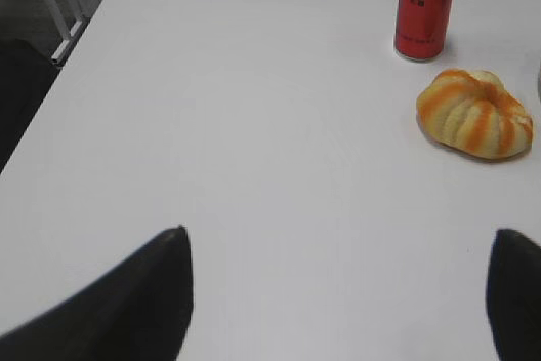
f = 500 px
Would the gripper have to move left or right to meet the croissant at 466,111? To grasp the croissant at 466,111, the jaws have to slide right.
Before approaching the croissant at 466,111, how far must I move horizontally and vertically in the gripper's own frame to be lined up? The alignment correction needed for the croissant at 466,111 in the tool frame is 116 mm right and 64 mm down.
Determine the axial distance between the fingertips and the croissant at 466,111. Counting only the direction the gripper points, the croissant at 466,111 is ahead of the jaw tips by 322 mm.
